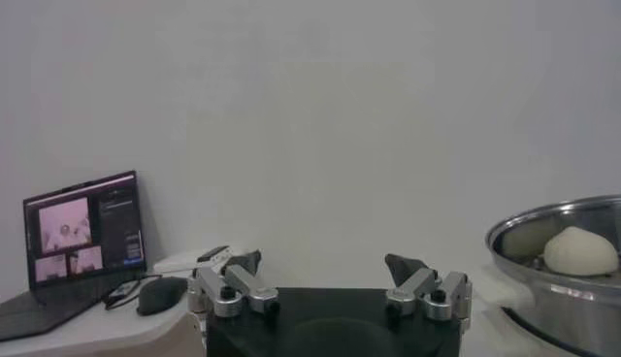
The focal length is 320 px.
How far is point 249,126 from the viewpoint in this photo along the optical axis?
75.8 centimetres

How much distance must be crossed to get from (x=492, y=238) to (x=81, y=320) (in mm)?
673

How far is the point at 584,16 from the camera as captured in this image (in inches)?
23.82

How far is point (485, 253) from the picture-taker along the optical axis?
68.1 centimetres

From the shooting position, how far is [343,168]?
72.4 centimetres

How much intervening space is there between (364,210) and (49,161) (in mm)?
861

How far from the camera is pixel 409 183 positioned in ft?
2.292

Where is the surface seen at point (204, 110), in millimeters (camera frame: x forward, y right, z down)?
(778, -263, -170)

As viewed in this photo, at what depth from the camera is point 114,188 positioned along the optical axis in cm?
81.2

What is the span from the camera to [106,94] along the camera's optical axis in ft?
2.709

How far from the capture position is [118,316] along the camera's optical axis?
0.519 meters

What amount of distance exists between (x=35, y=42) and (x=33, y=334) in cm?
76.3

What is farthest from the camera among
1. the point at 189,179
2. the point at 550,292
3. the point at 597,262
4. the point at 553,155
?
the point at 189,179

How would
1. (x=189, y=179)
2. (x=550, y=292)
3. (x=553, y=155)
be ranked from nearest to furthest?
(x=550, y=292) < (x=553, y=155) < (x=189, y=179)

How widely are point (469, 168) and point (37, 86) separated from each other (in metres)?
1.124

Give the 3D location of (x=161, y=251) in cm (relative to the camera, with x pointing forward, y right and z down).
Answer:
(81.8, -38.8, 18.5)

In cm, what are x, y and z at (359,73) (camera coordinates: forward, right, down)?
(70.3, 10.5, -23.5)

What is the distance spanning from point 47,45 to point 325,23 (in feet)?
2.478

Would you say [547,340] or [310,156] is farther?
[310,156]

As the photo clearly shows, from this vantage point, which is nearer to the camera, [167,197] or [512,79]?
[512,79]

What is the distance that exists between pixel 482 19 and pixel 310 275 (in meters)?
0.666

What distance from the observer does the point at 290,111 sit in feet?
2.421

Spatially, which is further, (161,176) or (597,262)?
(161,176)
